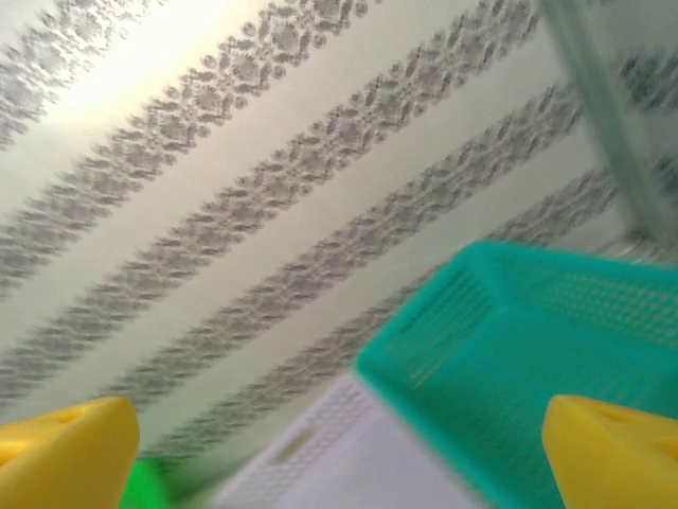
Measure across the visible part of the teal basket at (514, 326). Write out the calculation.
Actual span ≈ 25.7 cm
Edge pixels: (443, 458), (636, 265)
Span in the image = √((636 − 443)² + (458 − 265)²) = 273 px
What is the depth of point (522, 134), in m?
0.549
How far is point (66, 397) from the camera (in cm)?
66.5
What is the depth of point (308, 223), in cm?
57.8
